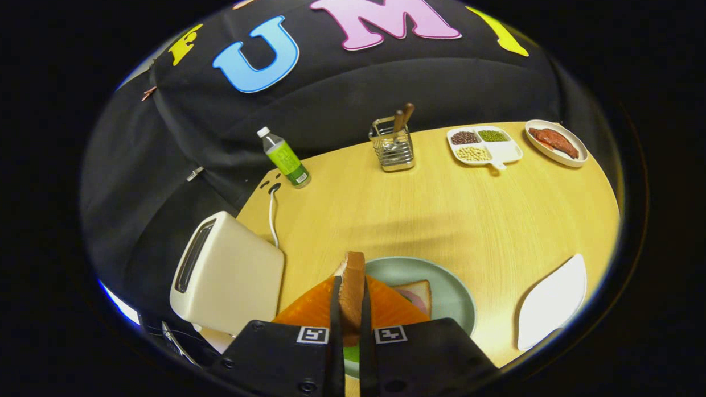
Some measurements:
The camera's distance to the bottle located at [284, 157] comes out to 455 mm.
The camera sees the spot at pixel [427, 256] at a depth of 231 mm.
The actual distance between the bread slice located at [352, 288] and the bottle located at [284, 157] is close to 431 mm.
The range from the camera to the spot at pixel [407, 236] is 269 mm.
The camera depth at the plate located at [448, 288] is 175 mm.
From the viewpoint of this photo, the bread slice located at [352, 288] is 113 mm away.
